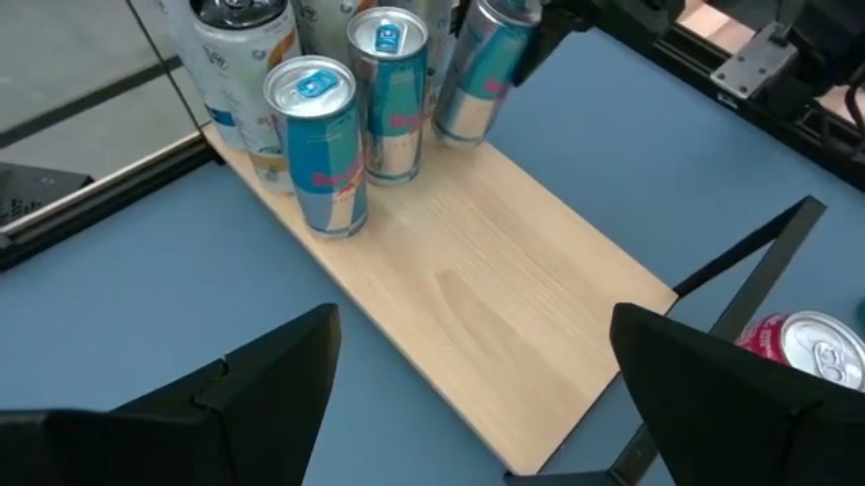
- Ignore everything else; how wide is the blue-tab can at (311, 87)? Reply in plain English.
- Around 4.7 centimeters, I'd say.
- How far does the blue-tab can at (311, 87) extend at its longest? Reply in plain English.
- It comes to about 13.8 centimeters.
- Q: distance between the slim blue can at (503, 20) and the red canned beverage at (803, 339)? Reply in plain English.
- Somewhere around 27.0 centimeters.
